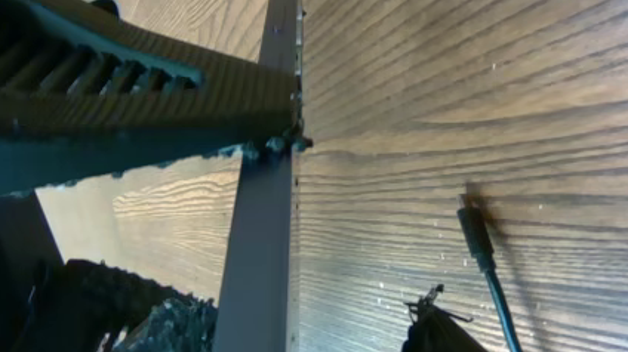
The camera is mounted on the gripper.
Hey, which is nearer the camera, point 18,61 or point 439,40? point 18,61
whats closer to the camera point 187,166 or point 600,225 point 600,225
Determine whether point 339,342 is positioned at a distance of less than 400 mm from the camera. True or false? True.
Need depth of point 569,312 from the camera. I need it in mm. 183
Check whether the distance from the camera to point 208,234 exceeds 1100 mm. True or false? False.
